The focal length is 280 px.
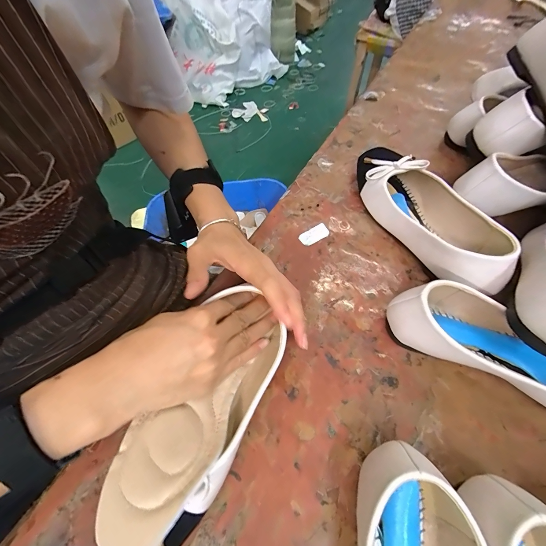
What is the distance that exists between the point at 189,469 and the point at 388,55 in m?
1.55

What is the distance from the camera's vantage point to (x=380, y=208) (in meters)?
0.35

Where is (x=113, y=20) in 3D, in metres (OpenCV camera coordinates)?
(-0.116, -0.183, 0.201)

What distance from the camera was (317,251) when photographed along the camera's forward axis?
13.57 inches

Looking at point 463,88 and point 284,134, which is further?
point 284,134

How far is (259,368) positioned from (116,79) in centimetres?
31.5

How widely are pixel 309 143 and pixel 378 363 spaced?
186.8cm

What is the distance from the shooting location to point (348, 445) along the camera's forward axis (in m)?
0.24

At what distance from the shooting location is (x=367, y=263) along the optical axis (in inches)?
13.17

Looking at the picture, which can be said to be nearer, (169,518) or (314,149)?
(169,518)

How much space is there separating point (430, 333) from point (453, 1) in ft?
3.15

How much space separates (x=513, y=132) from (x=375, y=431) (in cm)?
36.6

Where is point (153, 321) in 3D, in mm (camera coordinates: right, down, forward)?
(-97, 39, 225)

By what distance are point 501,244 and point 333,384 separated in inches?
8.59

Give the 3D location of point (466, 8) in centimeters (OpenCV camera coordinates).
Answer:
(49.5, -67.7, 70.8)

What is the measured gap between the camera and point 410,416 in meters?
0.25

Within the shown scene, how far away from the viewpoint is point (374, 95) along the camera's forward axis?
20.13 inches

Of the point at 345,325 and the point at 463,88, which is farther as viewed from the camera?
the point at 463,88

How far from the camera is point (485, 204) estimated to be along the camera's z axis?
1.096 feet

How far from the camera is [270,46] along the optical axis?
6.481 feet

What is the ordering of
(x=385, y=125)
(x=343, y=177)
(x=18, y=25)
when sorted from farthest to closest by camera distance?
(x=385, y=125)
(x=343, y=177)
(x=18, y=25)

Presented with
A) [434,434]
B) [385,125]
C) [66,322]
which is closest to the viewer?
[434,434]

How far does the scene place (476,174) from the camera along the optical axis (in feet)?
1.05
